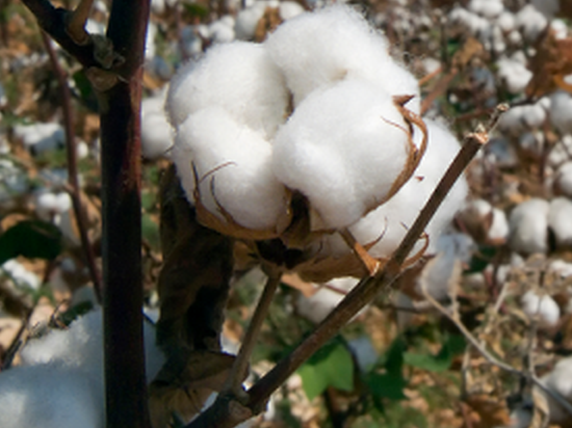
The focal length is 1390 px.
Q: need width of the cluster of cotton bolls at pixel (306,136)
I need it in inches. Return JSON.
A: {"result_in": 2.7}
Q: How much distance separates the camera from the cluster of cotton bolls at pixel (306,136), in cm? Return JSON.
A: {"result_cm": 30.2}
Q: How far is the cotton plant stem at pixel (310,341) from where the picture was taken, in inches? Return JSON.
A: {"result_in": 12.4}
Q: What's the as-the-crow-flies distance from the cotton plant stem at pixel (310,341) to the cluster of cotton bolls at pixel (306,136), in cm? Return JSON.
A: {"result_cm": 4.9}
